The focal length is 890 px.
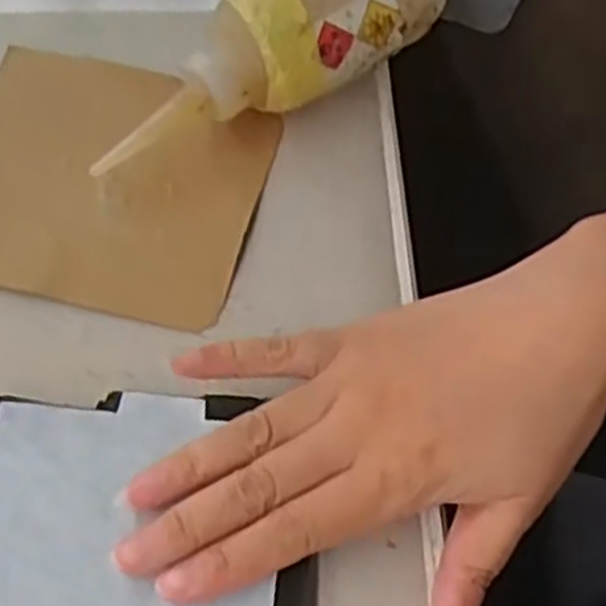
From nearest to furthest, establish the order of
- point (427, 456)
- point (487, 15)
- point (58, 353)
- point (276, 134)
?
point (427, 456) → point (58, 353) → point (276, 134) → point (487, 15)

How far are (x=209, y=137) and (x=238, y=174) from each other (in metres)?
0.020

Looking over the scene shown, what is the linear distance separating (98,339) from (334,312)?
9.4 centimetres

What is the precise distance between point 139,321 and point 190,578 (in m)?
0.112

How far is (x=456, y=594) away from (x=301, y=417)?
0.077 metres

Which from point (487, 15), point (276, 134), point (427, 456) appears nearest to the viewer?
point (427, 456)

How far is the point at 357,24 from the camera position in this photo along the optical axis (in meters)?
0.378

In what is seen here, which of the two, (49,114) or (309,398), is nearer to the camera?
(309,398)

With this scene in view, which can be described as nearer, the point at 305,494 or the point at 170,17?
the point at 305,494

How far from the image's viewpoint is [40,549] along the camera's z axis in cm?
29.3

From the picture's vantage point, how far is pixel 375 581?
29.9 cm

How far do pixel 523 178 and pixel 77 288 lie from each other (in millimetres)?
475

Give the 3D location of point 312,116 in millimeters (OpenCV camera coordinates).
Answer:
(4, -83, 409)

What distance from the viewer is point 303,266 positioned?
369mm

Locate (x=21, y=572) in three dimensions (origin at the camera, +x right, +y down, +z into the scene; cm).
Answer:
(-9.4, 9.0, 28.7)

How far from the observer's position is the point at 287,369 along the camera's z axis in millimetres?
318

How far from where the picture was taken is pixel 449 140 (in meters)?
0.706

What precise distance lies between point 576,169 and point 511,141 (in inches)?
2.71

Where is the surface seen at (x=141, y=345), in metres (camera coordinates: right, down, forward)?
(-0.063, 0.017, 0.346)

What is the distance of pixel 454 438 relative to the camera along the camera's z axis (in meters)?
0.290

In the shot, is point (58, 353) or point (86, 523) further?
point (58, 353)

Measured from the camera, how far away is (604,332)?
302 mm

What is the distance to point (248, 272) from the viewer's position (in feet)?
1.199
